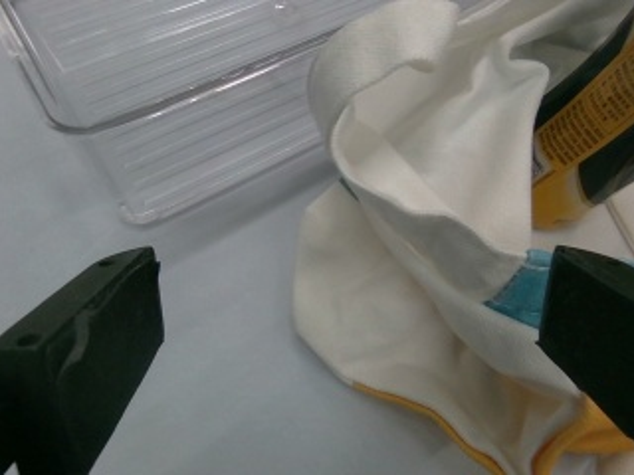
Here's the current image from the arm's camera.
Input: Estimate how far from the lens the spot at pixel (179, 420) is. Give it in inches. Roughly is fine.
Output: 7 inches
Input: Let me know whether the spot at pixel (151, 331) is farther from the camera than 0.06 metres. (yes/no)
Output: yes
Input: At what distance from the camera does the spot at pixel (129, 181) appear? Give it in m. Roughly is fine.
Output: 0.19 metres
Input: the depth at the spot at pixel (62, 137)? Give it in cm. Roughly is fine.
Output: 20 centimetres
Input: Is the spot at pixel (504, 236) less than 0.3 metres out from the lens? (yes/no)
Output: yes
